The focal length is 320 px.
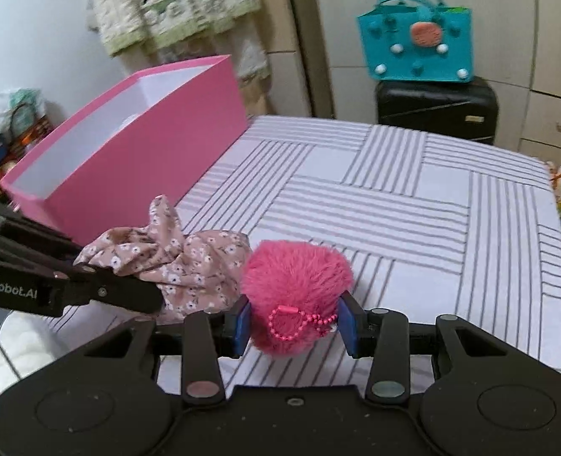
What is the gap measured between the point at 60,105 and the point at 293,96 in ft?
3.481

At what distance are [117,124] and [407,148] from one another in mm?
418

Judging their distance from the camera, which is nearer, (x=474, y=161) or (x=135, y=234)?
(x=135, y=234)

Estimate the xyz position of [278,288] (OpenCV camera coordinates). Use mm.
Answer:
(-1, 27, 140)

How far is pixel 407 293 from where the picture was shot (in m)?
0.202

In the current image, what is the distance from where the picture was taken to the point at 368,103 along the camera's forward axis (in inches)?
39.36

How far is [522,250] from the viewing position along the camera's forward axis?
0.199 meters

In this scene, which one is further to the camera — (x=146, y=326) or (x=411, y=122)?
(x=411, y=122)

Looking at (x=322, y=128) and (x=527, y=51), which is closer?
(x=322, y=128)

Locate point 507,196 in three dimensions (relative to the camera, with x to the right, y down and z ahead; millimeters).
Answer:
(215, -30, 241)

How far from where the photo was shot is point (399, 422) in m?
0.049

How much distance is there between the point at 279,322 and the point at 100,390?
90 millimetres

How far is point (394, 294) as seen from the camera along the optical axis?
0.669ft

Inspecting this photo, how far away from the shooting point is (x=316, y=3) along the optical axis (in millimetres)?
818

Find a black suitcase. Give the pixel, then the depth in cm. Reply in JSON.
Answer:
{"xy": [435, 109], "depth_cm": 69.5}

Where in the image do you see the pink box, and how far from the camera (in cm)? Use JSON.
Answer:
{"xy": [140, 155], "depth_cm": 26.8}

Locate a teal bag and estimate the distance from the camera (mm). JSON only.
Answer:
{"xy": [418, 41], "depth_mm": 611}

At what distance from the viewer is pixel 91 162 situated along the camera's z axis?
22.2 centimetres

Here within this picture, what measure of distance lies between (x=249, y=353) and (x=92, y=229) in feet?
0.555

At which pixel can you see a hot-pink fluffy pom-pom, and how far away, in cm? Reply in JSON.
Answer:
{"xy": [296, 290], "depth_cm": 13.9}

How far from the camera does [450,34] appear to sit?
22.68 inches
